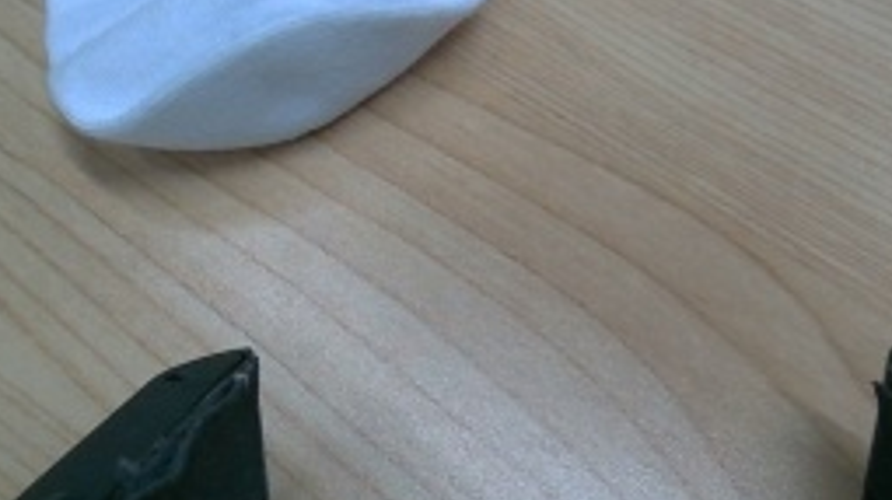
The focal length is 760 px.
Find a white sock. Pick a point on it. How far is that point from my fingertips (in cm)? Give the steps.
Where the fingertips would meet: pixel (559, 393), depth ~ 11.2 cm
White sock: pixel (229, 33), depth ~ 12.4 cm
Forward = object depth - fingertip depth = 12.4 - 11.2 = 1.2 cm
Right of the fingertips ~ -5.3 cm
Down from the fingertips ~ -5.8 cm
Total distance = sqrt(forward**2 + right**2 + down**2) = sqrt(1.2**2 + (-5.3)**2 + (-5.8)**2) = 7.9 cm
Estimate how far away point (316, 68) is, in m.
0.127
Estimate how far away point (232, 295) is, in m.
0.119
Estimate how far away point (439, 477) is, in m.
0.105
